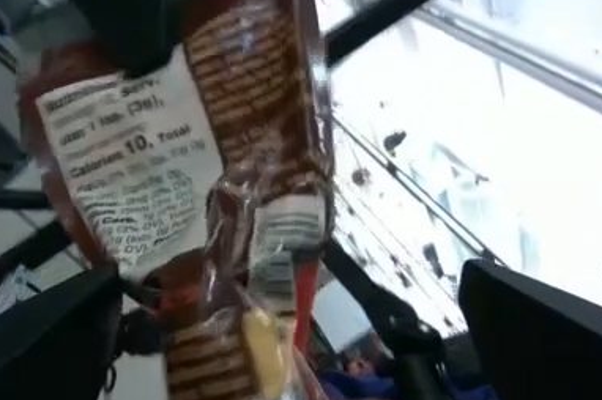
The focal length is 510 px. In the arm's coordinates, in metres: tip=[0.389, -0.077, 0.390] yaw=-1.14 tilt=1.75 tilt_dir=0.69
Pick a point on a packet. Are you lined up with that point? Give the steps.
Packet: pixel (185, 150)
Where the gripper would land if lowered straight down: (277, 292)
Offset right in the image: about -0.036 m
Offset up in the image: about 0.005 m
Image right, in the arm's axes = (cos(yaw), sin(yaw)) = (cos(-1.14), sin(-1.14)) = (0.418, -0.909)
Image up, in the arm's axes = (-sin(yaw), cos(yaw)) = (0.909, 0.418)
Move = offset right * image right + offset up * image up = -0.036 * (0.418, -0.909) + 0.005 * (0.909, 0.418) = (-0.011, 0.035) m
Target = tip + move = (0.389, -0.077) + (-0.011, 0.035) = (0.378, -0.042) m
Distance to move = sqrt((-0.011)^2 + 0.035^2) = 0.037 m
Lined up (within 0.02 m)? 0.037 >= 0.02, so no
